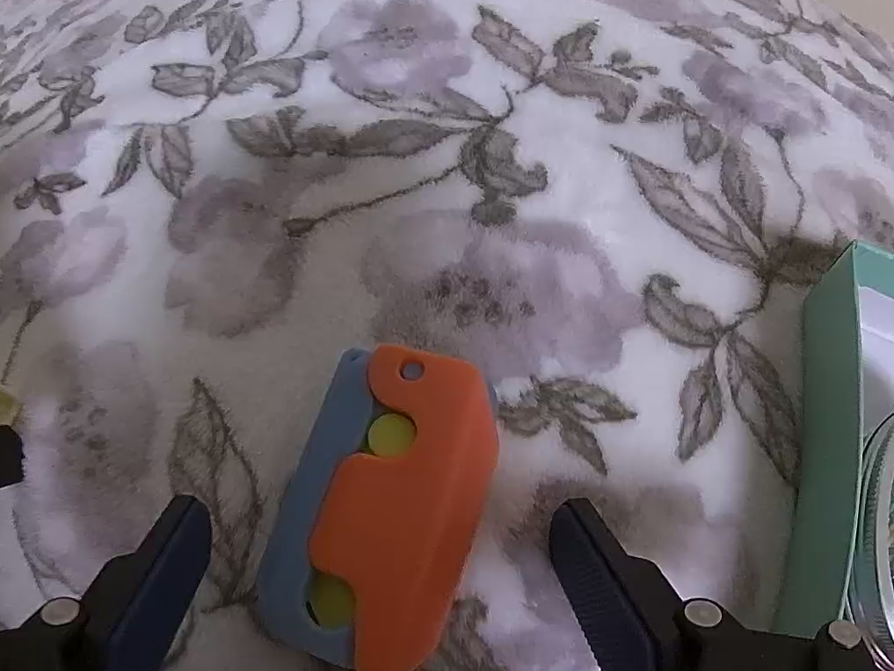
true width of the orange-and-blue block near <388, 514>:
4.2 centimeters
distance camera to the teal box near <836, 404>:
9.7 centimeters
